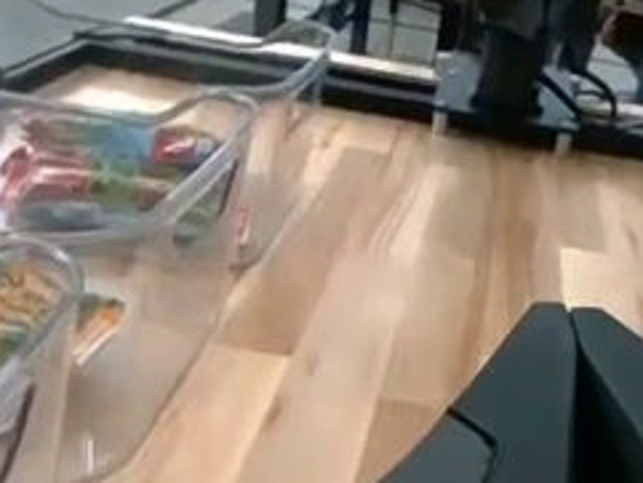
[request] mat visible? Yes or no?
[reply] no
[request] Give a pixel on the table, and its distance along the optical axis in mm.
[reply] (417, 249), 529 millimetres
